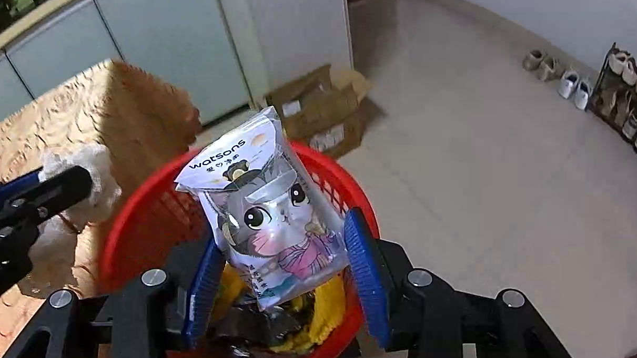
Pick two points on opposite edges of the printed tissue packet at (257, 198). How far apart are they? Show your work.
True size ≈ 6.9 cm
Edges: (219, 138), (313, 288)
Size in the image = √((313 − 219)² + (288 − 138)²) = 177 px
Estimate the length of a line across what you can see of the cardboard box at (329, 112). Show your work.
True size ≈ 29.8 cm
Edges: (307, 74), (351, 149)
Size in the image = √((351 − 307)² + (149 − 74)²) = 87 px
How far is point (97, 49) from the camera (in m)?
0.906
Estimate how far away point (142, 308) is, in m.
0.062
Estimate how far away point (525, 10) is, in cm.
128.2
